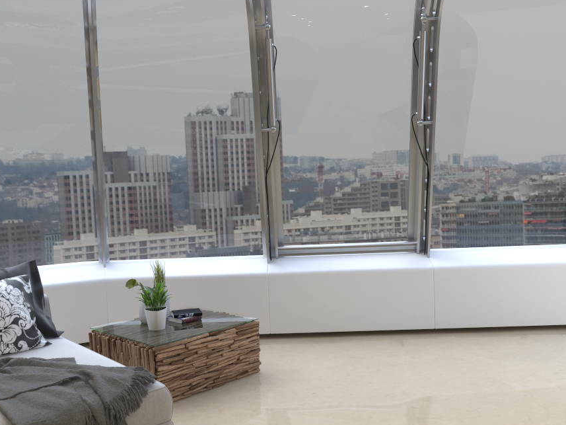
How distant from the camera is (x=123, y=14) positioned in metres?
5.16

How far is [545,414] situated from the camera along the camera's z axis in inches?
138

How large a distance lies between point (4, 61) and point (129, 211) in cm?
174

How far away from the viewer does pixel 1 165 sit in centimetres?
529

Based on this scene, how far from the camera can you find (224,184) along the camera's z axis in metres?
5.75

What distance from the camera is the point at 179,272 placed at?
557 cm

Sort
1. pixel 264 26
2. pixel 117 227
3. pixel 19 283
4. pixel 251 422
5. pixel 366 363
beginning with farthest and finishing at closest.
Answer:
1. pixel 117 227
2. pixel 264 26
3. pixel 366 363
4. pixel 19 283
5. pixel 251 422

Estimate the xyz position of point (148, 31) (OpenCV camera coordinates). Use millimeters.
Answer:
(-1202, -1613, 5266)

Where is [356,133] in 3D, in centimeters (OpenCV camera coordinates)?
(69, -75, 556)

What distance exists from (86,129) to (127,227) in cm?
104

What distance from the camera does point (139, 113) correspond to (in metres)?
5.55

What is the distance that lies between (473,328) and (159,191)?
3338 mm

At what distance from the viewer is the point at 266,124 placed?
18.1ft

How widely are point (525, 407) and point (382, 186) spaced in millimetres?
2615

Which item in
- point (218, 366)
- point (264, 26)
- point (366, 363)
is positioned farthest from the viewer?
point (264, 26)

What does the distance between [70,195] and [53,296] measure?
1.00 meters

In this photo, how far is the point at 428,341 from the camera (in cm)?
522

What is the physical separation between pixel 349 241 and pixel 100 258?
2.56 meters

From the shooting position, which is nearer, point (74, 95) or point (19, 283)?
point (19, 283)

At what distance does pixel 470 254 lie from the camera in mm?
5626

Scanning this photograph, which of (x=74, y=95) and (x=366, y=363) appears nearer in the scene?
(x=366, y=363)

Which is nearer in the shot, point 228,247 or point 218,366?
point 218,366

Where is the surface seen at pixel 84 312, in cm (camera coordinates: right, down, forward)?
(-185, 94, 544)
